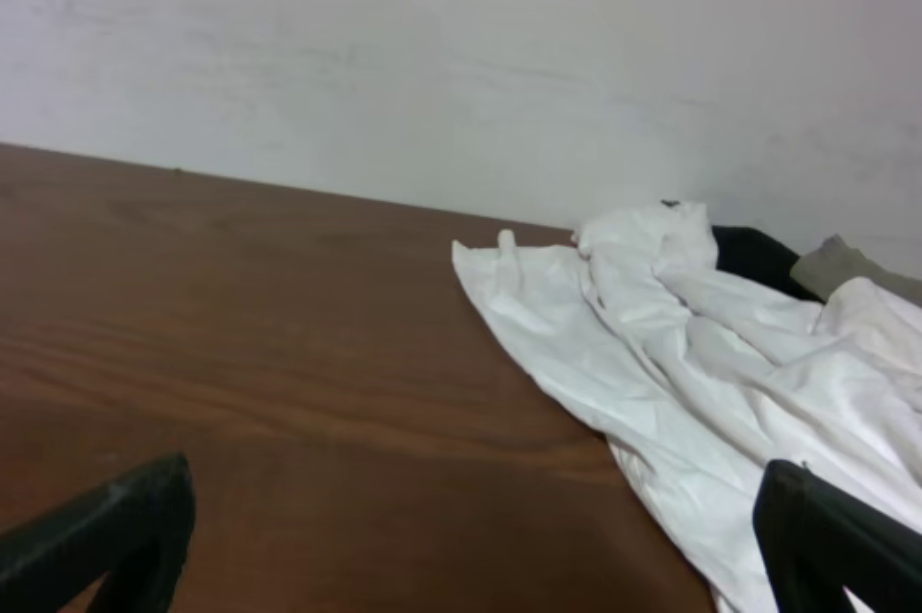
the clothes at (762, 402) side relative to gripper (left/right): right
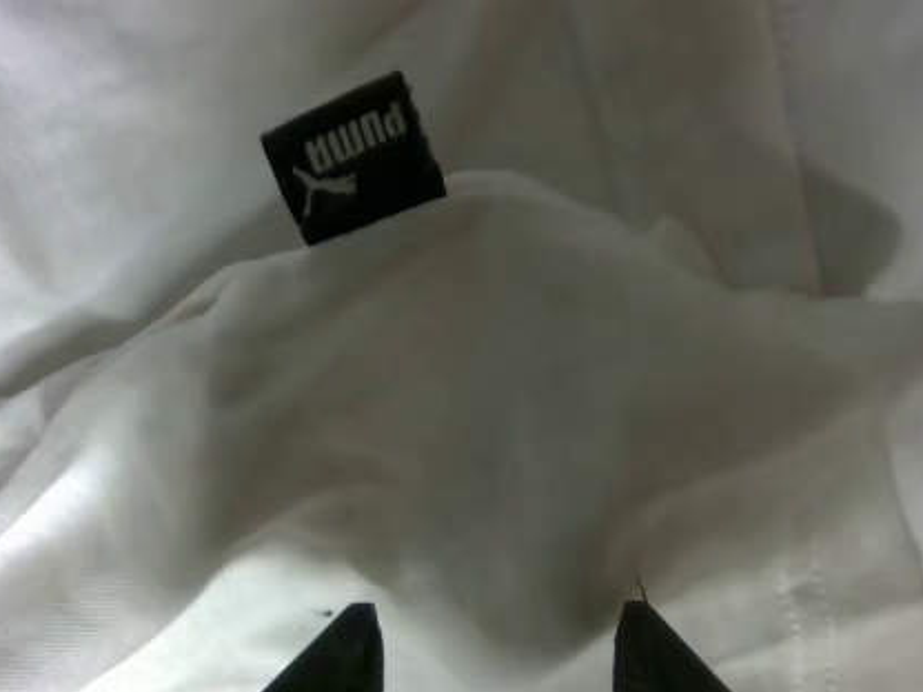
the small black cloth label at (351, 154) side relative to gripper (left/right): left
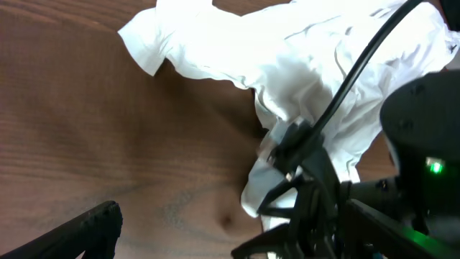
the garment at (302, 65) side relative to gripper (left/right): right
